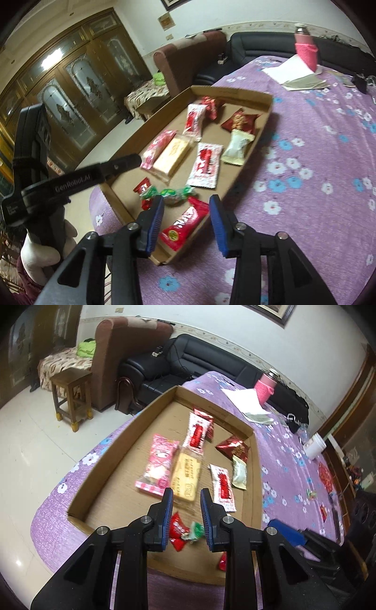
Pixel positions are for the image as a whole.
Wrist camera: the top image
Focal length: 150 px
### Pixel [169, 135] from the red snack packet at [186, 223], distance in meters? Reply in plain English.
The estimated distance from the red snack packet at [186, 223] to pixel [169, 135] is 0.159 m.

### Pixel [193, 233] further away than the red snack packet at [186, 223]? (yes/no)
no

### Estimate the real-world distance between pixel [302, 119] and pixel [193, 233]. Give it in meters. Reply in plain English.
The real-world distance between pixel [302, 119] and pixel [193, 233] is approximately 0.263 m.

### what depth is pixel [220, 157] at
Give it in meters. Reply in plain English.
Pixel [220, 157] lies at roughly 0.206 m from the camera.

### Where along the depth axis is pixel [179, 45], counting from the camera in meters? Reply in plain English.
The estimated depth of pixel [179, 45] from the camera is 0.988 m.

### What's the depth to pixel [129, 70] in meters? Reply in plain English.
Seen from the camera, pixel [129, 70] lies at a depth of 2.501 m.

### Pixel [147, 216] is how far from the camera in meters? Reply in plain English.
Pixel [147, 216] sits 0.088 m from the camera.

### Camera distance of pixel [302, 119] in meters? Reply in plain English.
From where the picture was taken, pixel [302, 119] is about 0.193 m away.

